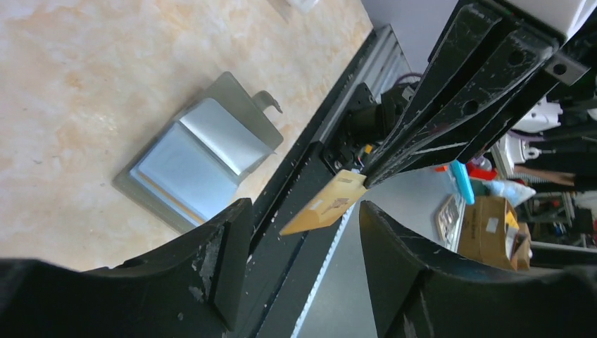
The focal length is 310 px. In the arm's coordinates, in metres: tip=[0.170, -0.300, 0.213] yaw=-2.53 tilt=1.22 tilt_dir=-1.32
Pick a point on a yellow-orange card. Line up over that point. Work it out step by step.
Yellow-orange card: pixel (343, 191)
Where the gripper would land: (155, 218)
Gap right in the image ≈ 0.053 m
Gap up in the image ≈ 0.014 m
Image right, in the arm's axes = (cos(yaw), sin(yaw)) = (cos(-2.53), sin(-2.53)) = (-0.819, -0.574)
Image up, in the arm's axes = (-sin(yaw), cos(yaw)) = (0.574, -0.819)
Move = gap right × image right + gap up × image up = 0.053 × (-0.819, -0.574) + 0.014 × (0.574, -0.819) = (-0.035, -0.042) m
Target = tip + move = (0.170, -0.300) + (-0.035, -0.042) = (0.135, -0.342) m
Distance to move = √((-0.035)² + (-0.042)²) = 0.055 m
Already lined up (within 0.02 m)? 0.055 ≥ 0.02, so no
